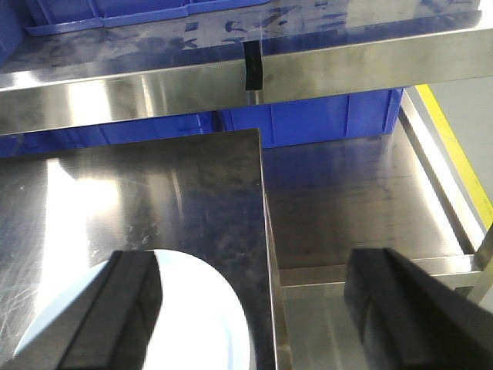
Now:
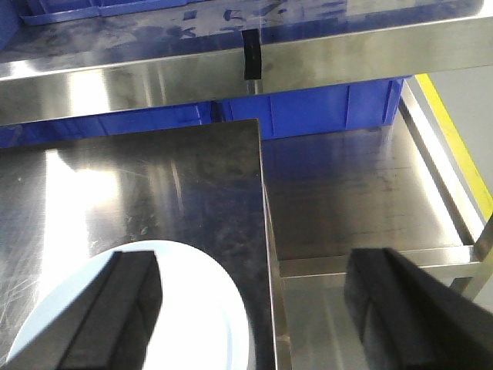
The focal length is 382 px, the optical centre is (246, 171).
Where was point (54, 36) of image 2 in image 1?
[57, 47]
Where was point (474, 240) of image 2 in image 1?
[475, 249]
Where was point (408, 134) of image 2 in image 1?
[408, 143]
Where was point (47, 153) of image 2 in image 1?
[48, 162]
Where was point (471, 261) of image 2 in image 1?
[472, 270]
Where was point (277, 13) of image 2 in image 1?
[278, 25]
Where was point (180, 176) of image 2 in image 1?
[181, 185]
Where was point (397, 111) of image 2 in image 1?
[397, 120]
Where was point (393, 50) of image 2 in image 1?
[392, 61]
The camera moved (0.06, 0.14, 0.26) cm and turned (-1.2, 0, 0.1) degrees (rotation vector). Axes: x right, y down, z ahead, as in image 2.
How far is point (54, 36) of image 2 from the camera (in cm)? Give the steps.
Match in image 1: (57, 47)
Lens distortion: small
Corrected for the turn = (57, 47) rotated by (1.2, 0, -0.1) degrees = (55, 38)
Disparity in y = 38 - 36 = 2 px, too small to triangulate
Depth by eye: about 52.2 cm
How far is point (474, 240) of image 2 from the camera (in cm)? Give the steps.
Match in image 1: (475, 249)
Lens distortion: small
Corrected for the turn = (475, 249) rotated by (1.2, 0, -0.1) degrees = (474, 240)
Disparity in x = 474 - 474 = 0 px, too small to triangulate
Depth by eye: about 76.7 cm
